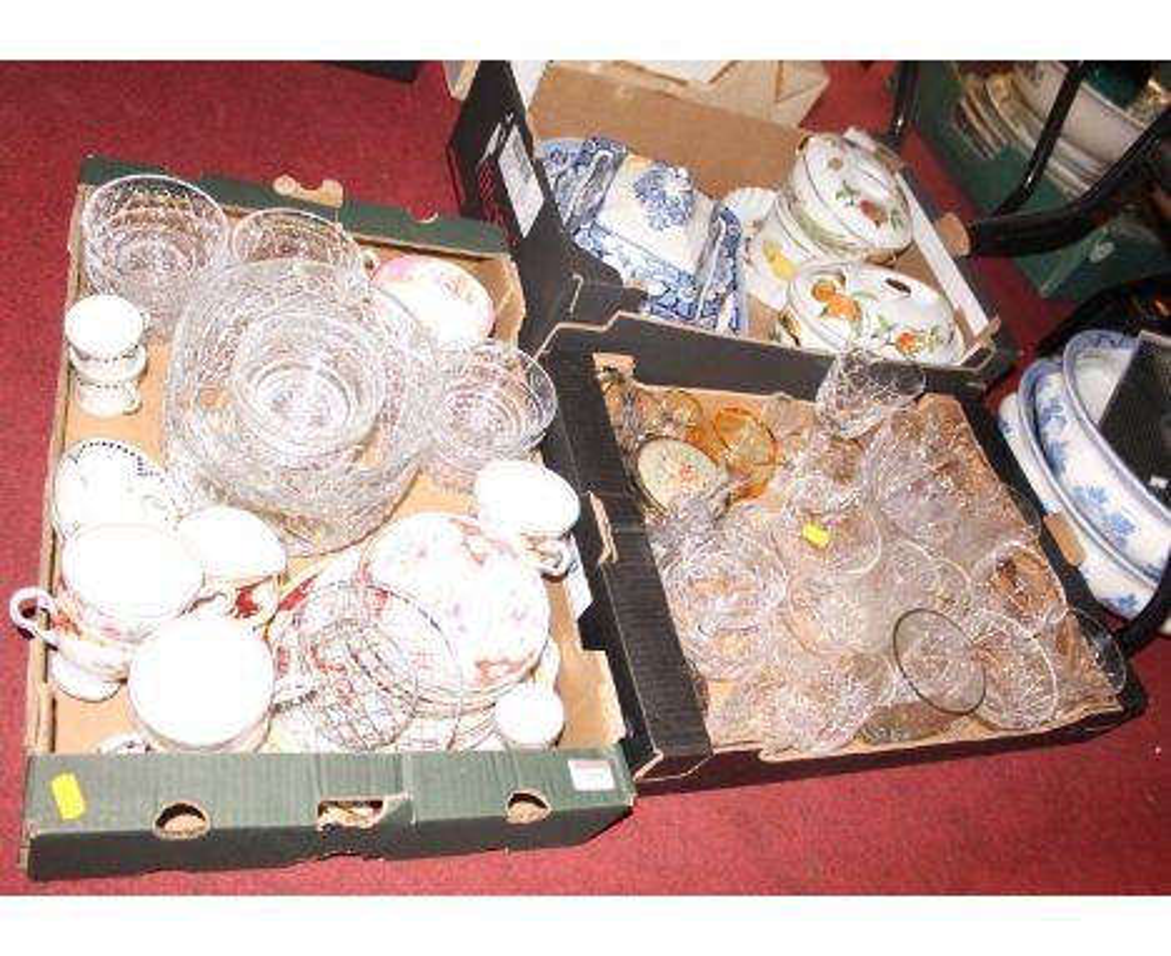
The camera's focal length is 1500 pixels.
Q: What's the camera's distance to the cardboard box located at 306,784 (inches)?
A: Roughly 41.5 inches from the viewpoint.
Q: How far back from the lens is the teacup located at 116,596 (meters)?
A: Close to 1.055 meters.
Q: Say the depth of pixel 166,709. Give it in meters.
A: About 1.034 meters from the camera.
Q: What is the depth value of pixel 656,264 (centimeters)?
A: Depth: 153.4 centimeters.
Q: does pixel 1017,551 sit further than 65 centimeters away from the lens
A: Yes
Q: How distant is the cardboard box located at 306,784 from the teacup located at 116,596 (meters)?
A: Estimated: 0.188 meters.
